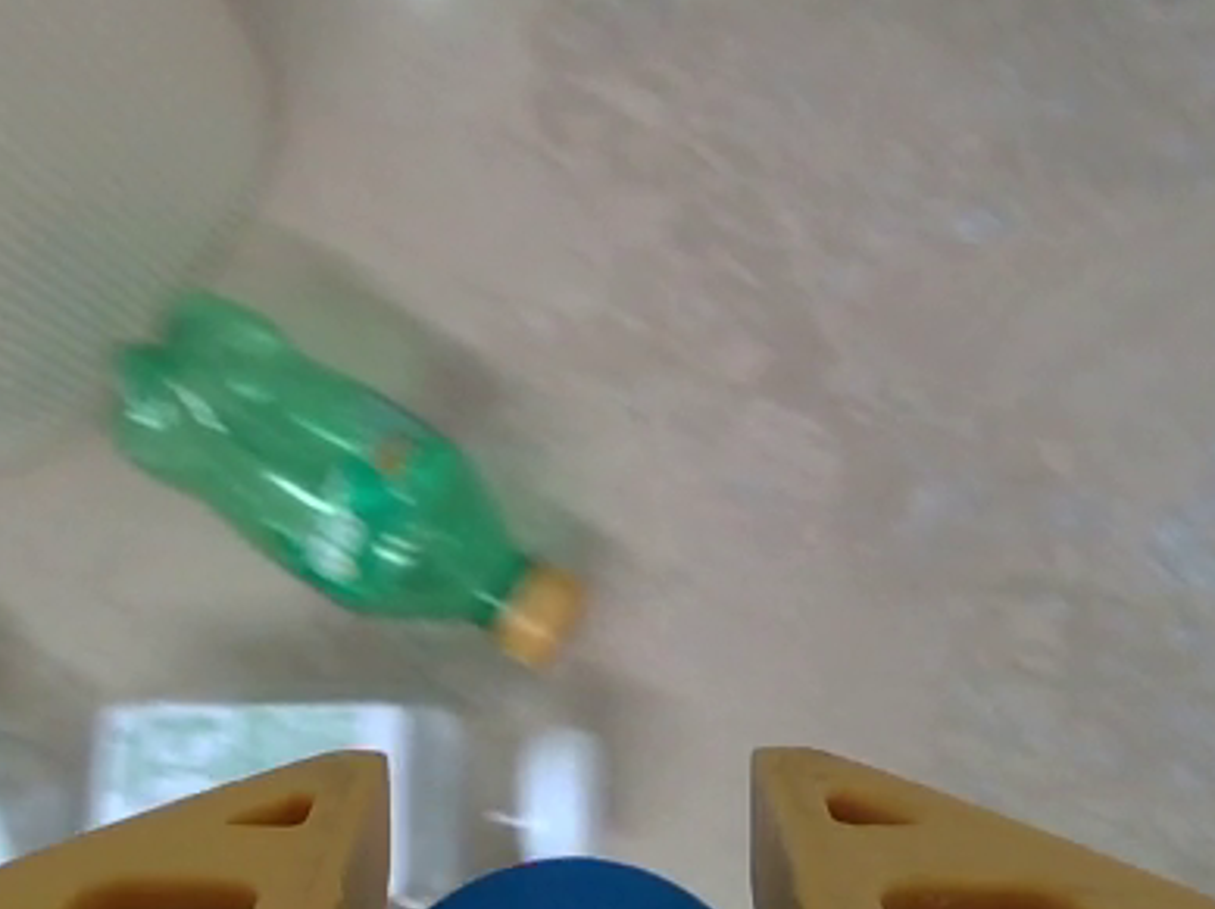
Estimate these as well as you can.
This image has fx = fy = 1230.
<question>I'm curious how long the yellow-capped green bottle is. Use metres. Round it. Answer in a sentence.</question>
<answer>The estimate for the length of the yellow-capped green bottle is 0.16 m.</answer>
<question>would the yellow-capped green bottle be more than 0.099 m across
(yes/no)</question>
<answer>No</answer>
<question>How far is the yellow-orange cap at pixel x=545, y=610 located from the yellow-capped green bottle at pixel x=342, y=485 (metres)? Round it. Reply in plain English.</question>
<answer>Straight-line distance, the yellow-orange cap at pixel x=545, y=610 to the yellow-capped green bottle at pixel x=342, y=485: 0.07 m.</answer>
